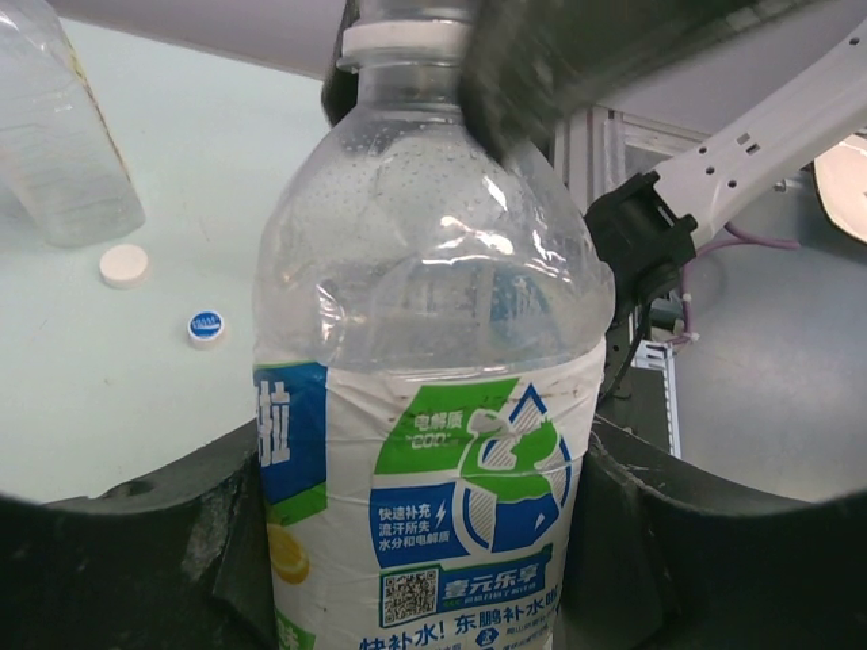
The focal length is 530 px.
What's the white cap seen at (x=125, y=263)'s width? 40 millimeters.
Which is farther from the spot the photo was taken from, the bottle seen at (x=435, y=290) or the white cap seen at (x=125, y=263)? The white cap.
